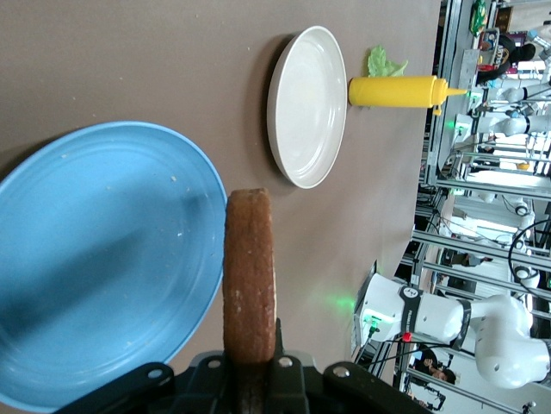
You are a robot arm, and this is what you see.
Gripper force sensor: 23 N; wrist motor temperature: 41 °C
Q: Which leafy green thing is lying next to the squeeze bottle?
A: A piece of lettuce is lying next to the squeeze bottle.
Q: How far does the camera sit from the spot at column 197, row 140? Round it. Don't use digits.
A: Thirty centimetres
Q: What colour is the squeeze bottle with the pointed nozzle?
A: The squeeze bottle is yellow.
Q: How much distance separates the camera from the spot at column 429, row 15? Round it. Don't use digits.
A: One hundred one centimetres
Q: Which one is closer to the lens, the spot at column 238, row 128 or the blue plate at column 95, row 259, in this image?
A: The blue plate at column 95, row 259
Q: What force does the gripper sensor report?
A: The gripper force sensor reports 23 N.
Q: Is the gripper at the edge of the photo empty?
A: No, the gripper is holding a brown food item.
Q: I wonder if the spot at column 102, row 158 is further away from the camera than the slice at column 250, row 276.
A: Yes
